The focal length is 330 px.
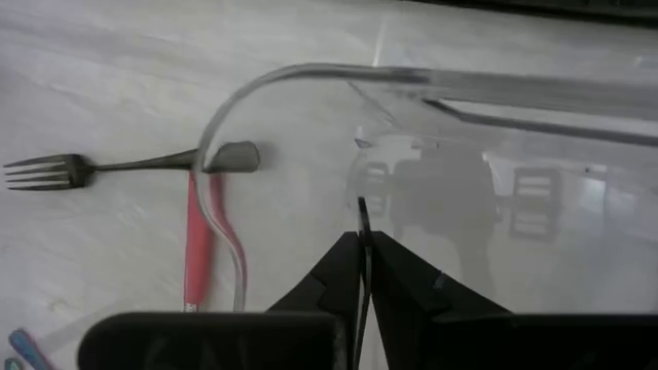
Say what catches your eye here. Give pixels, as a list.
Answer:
- black fork (363,216)

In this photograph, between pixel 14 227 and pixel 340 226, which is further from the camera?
pixel 14 227

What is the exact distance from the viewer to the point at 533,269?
15.7cm

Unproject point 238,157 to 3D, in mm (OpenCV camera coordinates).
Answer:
(-51, -16, 184)

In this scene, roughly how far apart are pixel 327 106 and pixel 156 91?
0.378ft

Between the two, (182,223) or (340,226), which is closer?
(340,226)

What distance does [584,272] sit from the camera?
0.151 metres

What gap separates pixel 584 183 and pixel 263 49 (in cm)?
17.2

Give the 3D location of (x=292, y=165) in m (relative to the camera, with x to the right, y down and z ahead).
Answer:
(-0.021, -0.012, 0.188)

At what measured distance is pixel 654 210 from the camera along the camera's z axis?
0.460 feet

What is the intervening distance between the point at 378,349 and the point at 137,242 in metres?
0.177

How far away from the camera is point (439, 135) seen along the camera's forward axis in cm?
16.1

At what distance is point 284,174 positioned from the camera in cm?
19.0

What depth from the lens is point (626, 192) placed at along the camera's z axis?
0.142 m

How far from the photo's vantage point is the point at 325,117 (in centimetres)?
17.8

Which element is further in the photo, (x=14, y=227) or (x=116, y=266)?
(x=14, y=227)

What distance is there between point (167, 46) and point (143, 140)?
6.2 cm

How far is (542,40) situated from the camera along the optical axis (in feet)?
0.468
